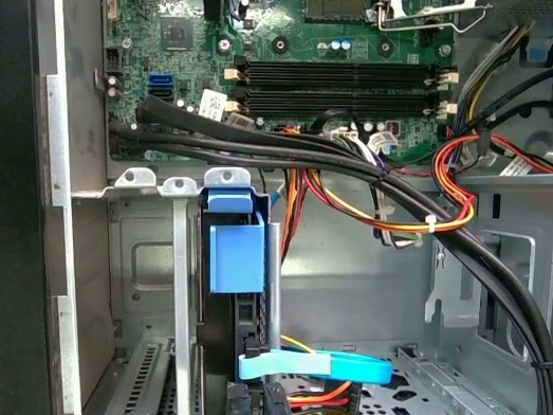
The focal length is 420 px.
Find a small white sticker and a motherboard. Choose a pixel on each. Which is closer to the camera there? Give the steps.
Small white sticker: pixel (214, 102), depth ~ 22.3 cm
Motherboard: pixel (289, 43), depth ~ 28.9 cm
Depths: 22.3 < 28.9
Closer to the camera: small white sticker
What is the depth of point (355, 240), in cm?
32.6
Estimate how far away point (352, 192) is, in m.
0.32
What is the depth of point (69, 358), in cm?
15.2
